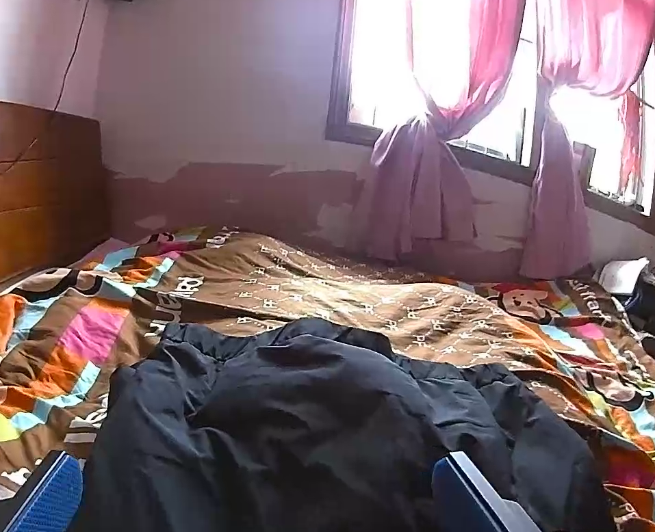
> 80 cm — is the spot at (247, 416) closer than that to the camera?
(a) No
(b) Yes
(b) Yes
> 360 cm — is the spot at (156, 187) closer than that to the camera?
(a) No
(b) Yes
(b) Yes
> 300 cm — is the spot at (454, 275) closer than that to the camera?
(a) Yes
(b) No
(a) Yes
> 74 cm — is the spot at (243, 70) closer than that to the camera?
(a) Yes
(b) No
(b) No
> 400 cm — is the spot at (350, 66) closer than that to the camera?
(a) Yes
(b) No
(a) Yes
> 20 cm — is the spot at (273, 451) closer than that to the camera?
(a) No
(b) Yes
(a) No
